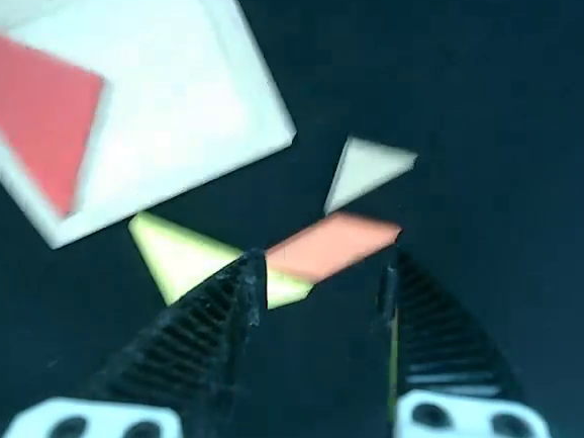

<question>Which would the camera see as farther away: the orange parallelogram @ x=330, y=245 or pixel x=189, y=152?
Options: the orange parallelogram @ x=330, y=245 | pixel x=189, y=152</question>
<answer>the orange parallelogram @ x=330, y=245</answer>
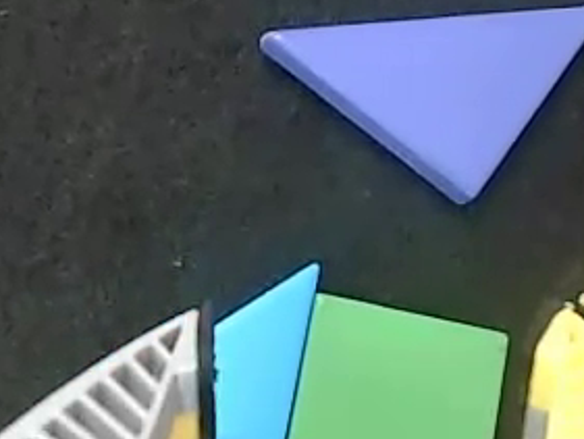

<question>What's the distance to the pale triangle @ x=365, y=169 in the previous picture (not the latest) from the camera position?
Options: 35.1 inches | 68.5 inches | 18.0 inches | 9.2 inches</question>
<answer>9.2 inches</answer>
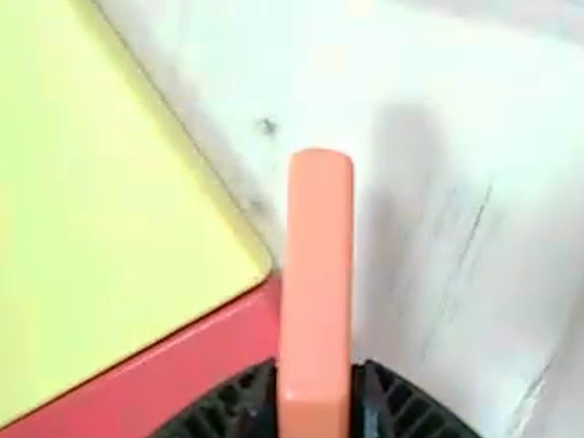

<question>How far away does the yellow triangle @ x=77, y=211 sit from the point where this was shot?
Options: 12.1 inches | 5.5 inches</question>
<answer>5.5 inches</answer>
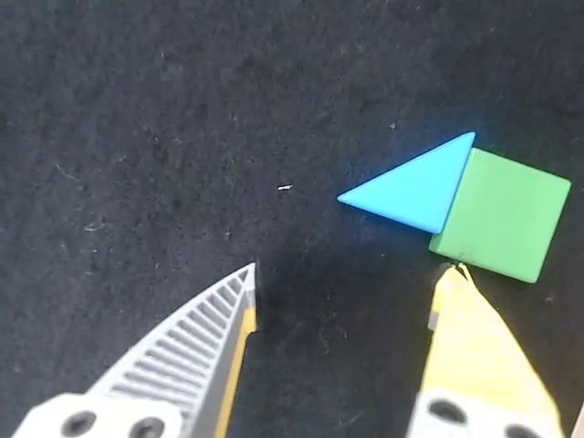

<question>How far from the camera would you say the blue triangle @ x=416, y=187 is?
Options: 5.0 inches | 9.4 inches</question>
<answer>5.0 inches</answer>
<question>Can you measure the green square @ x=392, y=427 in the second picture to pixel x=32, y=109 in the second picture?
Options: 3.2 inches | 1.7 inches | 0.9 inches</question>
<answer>3.2 inches</answer>
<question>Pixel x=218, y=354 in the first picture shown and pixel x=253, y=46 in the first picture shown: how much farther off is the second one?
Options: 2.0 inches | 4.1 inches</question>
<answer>4.1 inches</answer>
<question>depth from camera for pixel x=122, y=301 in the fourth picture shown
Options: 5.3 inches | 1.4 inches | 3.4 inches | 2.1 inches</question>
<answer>5.3 inches</answer>
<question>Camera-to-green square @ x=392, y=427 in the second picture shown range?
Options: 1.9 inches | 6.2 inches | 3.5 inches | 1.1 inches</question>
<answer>6.2 inches</answer>
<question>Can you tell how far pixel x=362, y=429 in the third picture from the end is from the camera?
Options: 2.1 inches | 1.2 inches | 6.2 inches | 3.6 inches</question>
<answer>6.2 inches</answer>
